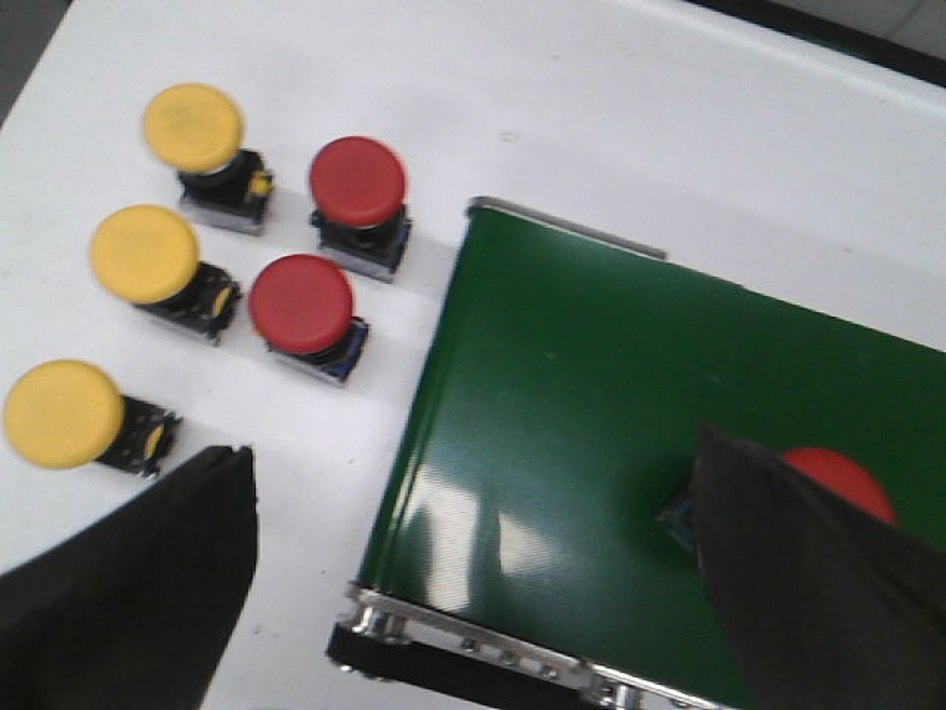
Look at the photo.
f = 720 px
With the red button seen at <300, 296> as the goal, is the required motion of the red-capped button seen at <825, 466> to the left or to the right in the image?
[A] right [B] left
B
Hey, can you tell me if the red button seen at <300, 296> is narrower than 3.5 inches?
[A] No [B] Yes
B
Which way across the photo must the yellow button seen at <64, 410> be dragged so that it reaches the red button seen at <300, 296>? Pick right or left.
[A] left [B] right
B
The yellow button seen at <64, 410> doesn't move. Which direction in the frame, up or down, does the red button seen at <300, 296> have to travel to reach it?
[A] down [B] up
A
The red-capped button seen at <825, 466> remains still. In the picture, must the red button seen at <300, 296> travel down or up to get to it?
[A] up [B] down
B
